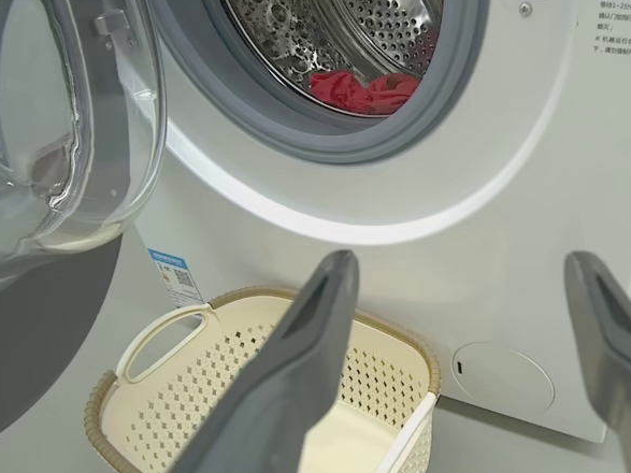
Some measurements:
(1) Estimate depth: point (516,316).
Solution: 16.8 in
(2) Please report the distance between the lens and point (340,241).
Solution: 19.4 in
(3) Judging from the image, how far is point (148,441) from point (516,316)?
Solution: 14.2 in
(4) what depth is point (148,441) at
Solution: 20.8 in
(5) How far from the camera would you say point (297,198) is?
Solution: 20.5 in
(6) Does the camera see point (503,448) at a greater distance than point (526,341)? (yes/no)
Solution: Yes
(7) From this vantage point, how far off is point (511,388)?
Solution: 18.9 in
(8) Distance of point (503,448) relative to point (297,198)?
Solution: 13.0 in
